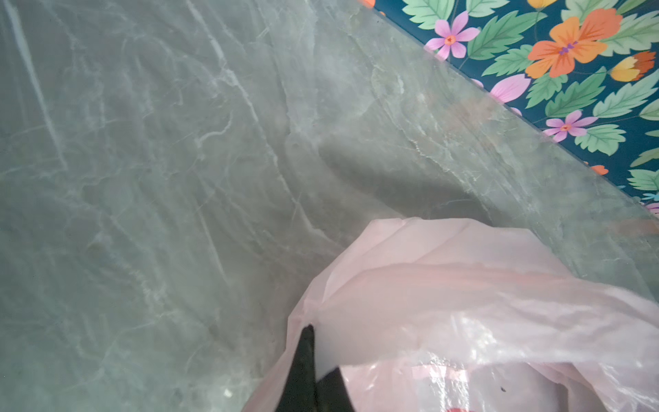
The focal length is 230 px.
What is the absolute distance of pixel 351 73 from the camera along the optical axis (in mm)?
257

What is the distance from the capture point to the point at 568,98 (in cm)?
34.1

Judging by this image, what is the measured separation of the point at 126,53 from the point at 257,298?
21.0 cm

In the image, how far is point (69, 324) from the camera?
13.8cm

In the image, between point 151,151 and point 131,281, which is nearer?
point 131,281

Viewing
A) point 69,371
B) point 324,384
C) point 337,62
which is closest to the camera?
point 324,384

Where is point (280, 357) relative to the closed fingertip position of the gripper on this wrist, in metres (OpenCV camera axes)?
(-0.026, 0.051, 0.073)

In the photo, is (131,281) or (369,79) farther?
(369,79)

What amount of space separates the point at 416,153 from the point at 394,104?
6.0 cm

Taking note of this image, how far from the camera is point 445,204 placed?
0.258 metres

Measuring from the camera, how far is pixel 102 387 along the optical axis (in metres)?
0.136

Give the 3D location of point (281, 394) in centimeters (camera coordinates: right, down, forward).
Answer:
(-1.0, 4.9, 6.4)

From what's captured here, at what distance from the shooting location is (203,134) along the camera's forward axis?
7.44 inches

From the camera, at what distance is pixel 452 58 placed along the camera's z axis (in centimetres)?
33.5

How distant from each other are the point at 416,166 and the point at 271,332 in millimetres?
212

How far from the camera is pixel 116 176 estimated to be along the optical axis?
0.534 ft

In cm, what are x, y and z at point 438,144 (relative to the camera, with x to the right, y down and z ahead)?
(14.5, -7.2, 27.7)

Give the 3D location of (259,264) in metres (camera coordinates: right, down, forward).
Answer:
(-0.046, 0.042, 0.180)

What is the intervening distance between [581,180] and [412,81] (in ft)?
1.086

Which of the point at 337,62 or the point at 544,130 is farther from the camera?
the point at 544,130

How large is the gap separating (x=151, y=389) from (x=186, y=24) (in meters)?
0.268

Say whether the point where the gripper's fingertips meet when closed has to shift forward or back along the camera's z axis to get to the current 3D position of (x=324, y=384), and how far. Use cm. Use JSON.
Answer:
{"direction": "back", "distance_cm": 2.9}

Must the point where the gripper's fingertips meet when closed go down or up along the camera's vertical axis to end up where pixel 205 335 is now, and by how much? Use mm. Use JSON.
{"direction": "down", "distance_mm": 31}

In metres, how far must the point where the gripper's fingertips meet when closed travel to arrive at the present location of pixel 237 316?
0.096

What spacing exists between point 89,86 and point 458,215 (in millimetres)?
352

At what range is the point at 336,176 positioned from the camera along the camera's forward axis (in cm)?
22.0

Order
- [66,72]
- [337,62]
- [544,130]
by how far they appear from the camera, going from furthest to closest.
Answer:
1. [544,130]
2. [337,62]
3. [66,72]
